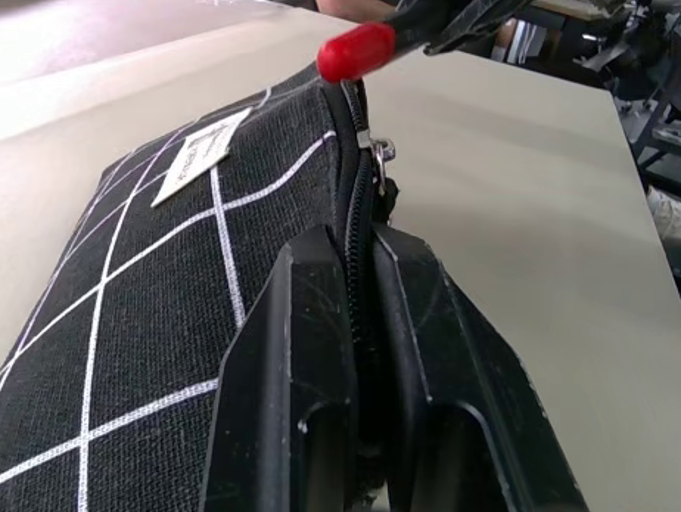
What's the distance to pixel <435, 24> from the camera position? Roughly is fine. Estimated at 9 inches.
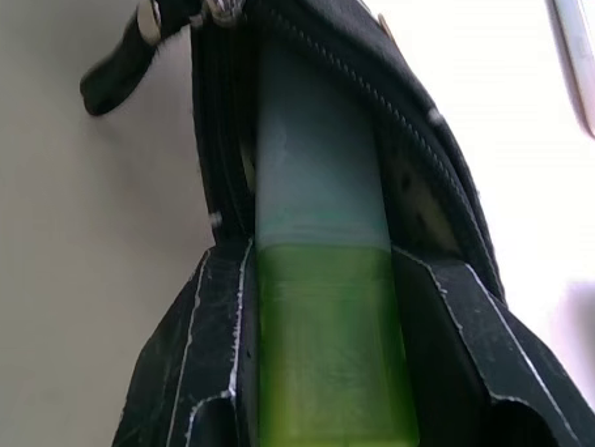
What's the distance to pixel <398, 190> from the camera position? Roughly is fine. Estimated at 4 inches.
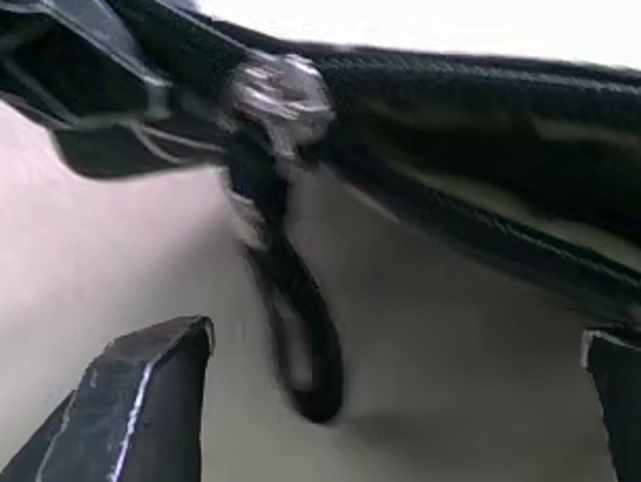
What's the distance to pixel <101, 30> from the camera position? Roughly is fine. Estimated at 5 inches.
